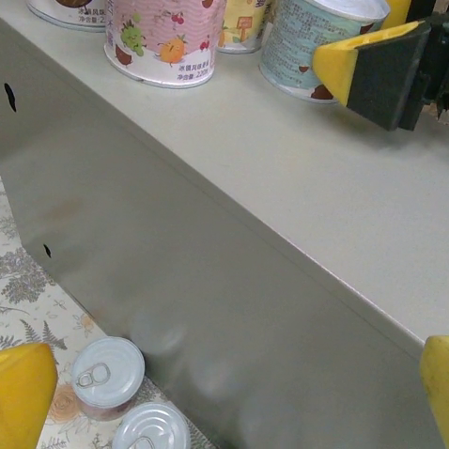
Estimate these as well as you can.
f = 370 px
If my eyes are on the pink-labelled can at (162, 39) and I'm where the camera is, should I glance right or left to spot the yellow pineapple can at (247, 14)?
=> Right
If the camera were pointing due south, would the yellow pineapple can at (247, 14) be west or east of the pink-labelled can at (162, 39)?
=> West
